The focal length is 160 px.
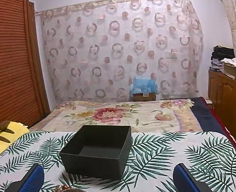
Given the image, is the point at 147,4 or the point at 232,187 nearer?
the point at 232,187

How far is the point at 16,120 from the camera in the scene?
1.046 metres

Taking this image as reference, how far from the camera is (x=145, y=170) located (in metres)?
0.297

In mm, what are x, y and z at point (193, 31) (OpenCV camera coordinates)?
(1043, -934, 1913)

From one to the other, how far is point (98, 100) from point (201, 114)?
1.549 meters

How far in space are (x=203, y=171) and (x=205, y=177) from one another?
17 mm

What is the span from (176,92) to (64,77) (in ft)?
5.478

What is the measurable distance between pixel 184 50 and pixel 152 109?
118.6 centimetres

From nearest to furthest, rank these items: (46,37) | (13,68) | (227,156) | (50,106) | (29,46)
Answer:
(227,156) < (13,68) < (29,46) < (46,37) < (50,106)

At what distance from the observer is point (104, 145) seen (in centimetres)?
39.5

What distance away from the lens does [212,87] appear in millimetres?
1945

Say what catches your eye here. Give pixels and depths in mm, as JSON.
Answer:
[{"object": "floral cover", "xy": [123, 113], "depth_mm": 1320}]

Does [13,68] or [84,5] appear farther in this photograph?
[84,5]

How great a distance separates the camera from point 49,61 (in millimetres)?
2265

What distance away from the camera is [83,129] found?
15.66 inches

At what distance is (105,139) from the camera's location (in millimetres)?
392

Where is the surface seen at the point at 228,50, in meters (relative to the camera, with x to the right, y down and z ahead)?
(1.472, -0.674, 1.698)

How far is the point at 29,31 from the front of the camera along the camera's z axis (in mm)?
1254
